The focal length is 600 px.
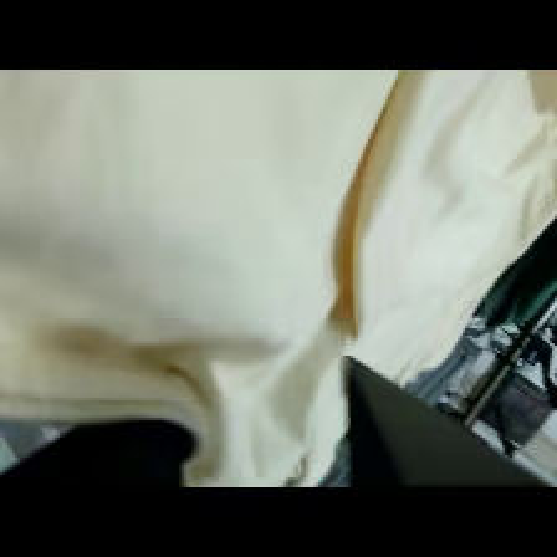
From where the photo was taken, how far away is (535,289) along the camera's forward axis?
830 mm

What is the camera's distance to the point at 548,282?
83.2 centimetres
